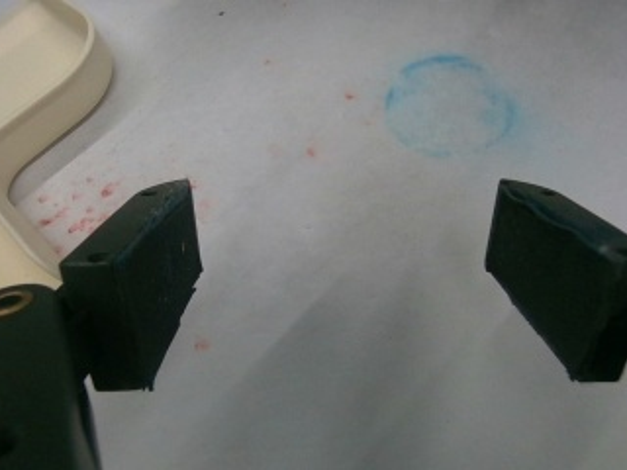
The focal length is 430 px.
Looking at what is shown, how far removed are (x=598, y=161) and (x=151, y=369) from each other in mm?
144

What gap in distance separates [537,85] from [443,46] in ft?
0.130

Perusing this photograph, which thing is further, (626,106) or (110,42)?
(110,42)

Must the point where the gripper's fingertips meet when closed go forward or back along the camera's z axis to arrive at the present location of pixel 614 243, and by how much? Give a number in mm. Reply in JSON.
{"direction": "back", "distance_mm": 36}

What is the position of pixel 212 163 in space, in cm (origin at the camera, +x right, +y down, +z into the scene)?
(-3.8, -2.7, 15.9)

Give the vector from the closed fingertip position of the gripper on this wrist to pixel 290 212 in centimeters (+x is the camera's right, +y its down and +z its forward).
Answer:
(-1.4, -0.3, 3.7)

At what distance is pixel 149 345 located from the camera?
0.272 ft

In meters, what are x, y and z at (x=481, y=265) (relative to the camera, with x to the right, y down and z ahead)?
(0.050, 0.009, 0.126)

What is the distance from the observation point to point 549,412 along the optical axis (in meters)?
0.106

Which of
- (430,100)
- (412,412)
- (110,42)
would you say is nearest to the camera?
(412,412)

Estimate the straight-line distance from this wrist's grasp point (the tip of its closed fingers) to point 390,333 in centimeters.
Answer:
3.9

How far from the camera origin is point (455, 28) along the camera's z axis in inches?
6.79

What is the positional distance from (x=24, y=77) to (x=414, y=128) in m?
0.182

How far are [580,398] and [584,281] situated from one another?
5.1 centimetres

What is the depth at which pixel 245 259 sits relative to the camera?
139 millimetres

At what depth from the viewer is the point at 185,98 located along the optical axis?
177mm

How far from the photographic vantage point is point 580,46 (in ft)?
0.519

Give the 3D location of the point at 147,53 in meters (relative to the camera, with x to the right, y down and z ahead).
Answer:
(-0.076, -0.083, 0.195)

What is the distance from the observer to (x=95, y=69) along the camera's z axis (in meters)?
0.175

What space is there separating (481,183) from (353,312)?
2.37 inches

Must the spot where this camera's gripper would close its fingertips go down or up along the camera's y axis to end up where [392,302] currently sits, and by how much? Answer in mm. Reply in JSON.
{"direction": "down", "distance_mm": 24}

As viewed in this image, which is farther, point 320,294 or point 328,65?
point 328,65

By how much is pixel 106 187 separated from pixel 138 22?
3.82 inches

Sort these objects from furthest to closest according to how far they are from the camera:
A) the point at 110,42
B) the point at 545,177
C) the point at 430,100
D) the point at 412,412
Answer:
the point at 110,42 > the point at 430,100 > the point at 545,177 > the point at 412,412

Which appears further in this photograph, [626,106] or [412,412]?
[626,106]

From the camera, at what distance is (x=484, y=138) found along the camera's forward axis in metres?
0.146

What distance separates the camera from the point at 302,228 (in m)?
0.141
